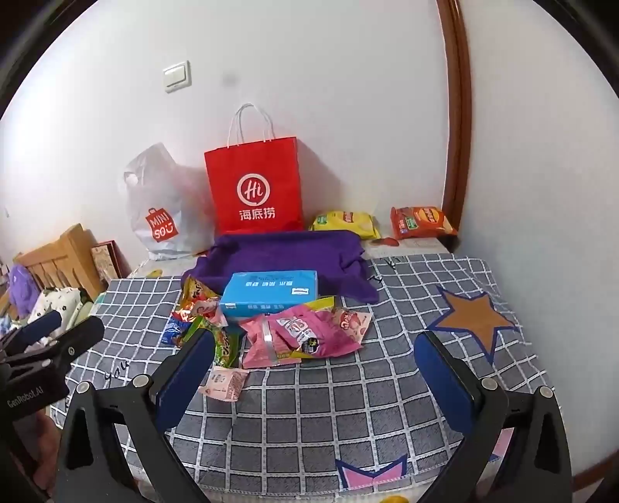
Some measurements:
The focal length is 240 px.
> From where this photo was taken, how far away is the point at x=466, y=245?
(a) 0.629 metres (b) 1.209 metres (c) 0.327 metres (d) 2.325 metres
a
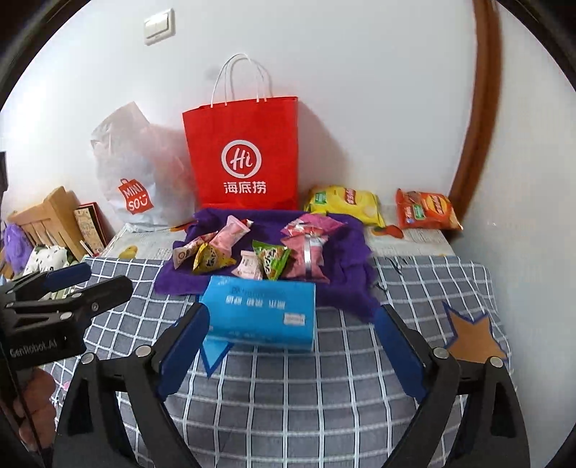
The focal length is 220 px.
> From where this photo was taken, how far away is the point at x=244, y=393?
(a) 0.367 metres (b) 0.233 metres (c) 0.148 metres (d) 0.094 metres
b
